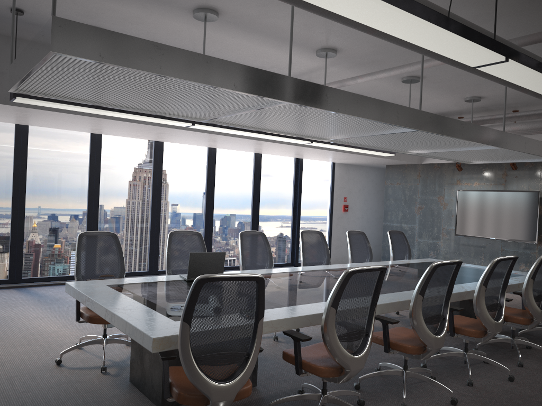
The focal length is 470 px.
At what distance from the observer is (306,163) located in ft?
36.0

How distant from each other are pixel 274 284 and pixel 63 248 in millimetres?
4794

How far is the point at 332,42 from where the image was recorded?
5.21 m

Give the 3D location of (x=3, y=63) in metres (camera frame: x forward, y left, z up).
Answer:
(5.52, 3.14, 1.65)

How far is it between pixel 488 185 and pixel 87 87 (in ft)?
26.9

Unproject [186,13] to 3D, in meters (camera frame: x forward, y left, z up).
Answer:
(4.59, 0.83, 1.86)

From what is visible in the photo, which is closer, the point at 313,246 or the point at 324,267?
the point at 324,267

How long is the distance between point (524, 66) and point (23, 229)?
23.8ft

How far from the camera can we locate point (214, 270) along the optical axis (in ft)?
15.1

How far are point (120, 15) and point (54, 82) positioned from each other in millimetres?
1767

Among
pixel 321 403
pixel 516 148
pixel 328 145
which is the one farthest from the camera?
pixel 328 145

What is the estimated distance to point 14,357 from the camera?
4.34 m

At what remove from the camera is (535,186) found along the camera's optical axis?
339 inches

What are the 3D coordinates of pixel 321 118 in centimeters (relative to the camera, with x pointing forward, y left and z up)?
(421, -45, 76)

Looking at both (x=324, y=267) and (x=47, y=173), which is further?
(x=47, y=173)

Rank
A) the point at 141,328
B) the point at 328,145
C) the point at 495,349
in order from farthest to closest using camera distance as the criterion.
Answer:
the point at 328,145 > the point at 495,349 > the point at 141,328

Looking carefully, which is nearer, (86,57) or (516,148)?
(86,57)

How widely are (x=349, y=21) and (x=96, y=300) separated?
2.72m

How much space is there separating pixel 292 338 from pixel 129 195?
19.7ft

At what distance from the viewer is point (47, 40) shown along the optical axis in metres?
2.54

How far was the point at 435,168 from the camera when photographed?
10257 mm

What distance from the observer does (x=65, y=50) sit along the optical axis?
8.32 feet

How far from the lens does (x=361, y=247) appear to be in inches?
274
